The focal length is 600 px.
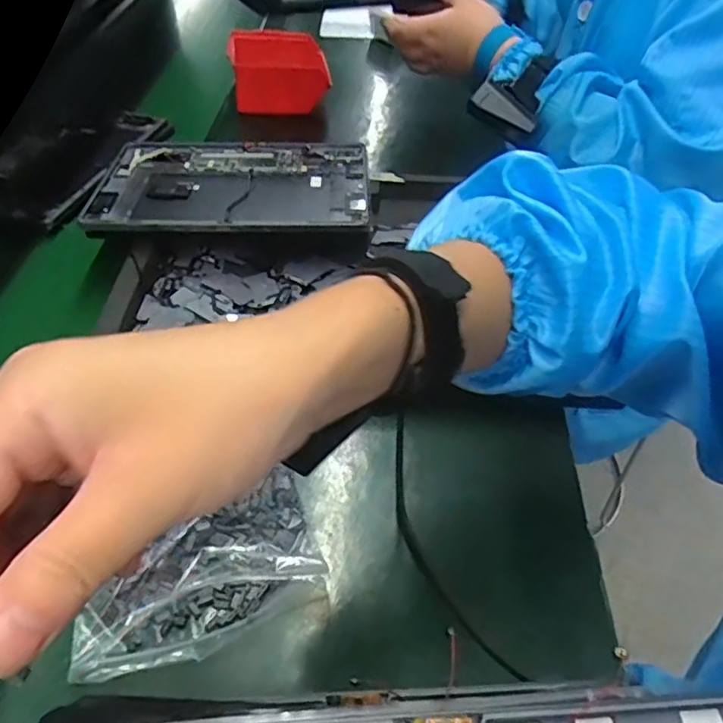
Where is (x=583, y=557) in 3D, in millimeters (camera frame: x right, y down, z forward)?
(149, 132, 405)

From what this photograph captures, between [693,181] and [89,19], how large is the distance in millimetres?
1330

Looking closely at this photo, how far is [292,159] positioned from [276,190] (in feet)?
0.193

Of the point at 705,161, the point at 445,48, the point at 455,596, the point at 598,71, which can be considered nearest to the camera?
the point at 455,596

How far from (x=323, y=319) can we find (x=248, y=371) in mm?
31

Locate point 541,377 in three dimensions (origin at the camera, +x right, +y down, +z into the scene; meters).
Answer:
(0.078, 0.007, 0.262)

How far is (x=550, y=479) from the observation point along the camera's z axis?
441 mm

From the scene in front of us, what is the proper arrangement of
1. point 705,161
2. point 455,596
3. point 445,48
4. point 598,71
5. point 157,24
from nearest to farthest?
point 455,596
point 705,161
point 598,71
point 445,48
point 157,24

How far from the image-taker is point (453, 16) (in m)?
0.605

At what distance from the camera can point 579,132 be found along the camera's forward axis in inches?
20.79

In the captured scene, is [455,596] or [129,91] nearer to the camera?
[455,596]

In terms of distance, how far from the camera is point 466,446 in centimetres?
45.2

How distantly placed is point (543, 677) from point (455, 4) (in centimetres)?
59.6

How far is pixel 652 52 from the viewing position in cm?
50.2

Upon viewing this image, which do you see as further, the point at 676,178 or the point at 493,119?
the point at 493,119

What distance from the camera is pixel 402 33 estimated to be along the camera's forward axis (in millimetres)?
626

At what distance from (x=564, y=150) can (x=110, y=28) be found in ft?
3.953

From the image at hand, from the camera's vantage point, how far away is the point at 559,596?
0.386 m

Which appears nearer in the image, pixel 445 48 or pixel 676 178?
pixel 676 178

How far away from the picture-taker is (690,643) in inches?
40.71

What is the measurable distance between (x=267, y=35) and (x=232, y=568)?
2.515 ft

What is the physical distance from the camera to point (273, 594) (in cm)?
37.4

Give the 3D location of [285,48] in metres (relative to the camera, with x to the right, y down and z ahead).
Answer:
(-0.106, -0.434, 0.835)
